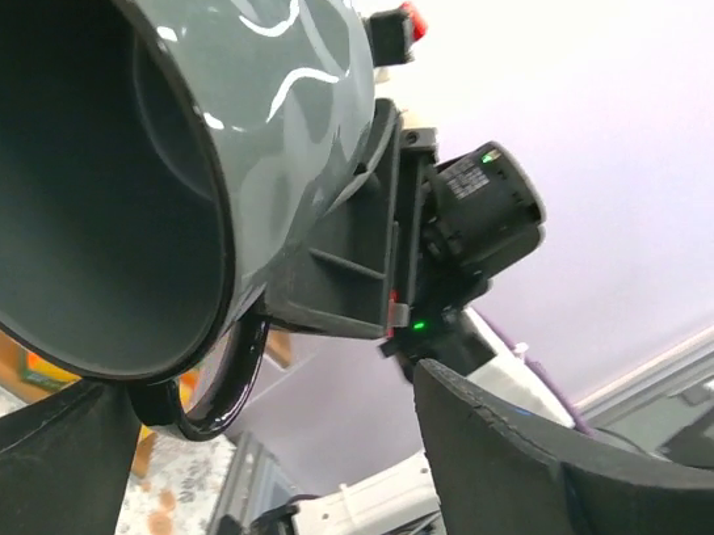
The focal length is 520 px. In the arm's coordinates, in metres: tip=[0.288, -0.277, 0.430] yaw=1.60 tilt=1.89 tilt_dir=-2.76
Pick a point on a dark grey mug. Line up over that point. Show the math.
Dark grey mug: pixel (105, 156)
Going straight down, the gripper lands at: (252, 388)
Gap right in the image: about -0.076 m
Gap up in the image: about 0.027 m
Image right, in the arm's axes = (cos(yaw), sin(yaw)) = (cos(1.60), sin(1.60)) = (-0.029, 1.000)
Image up, in the arm's axes = (-sin(yaw), cos(yaw)) = (-1.000, -0.029)
Move = gap right * image right + gap up * image up = -0.076 * (-0.029, 1.000) + 0.027 * (-1.000, -0.029) = (-0.025, -0.077) m
Goal = tip + move = (0.288, -0.277) + (-0.025, -0.077) = (0.263, -0.354) m
Distance to move = sqrt((-0.025)^2 + (-0.077)^2) = 0.081 m
Lined up before moving (within 0.02 m)? 0.081 >= 0.02, so no
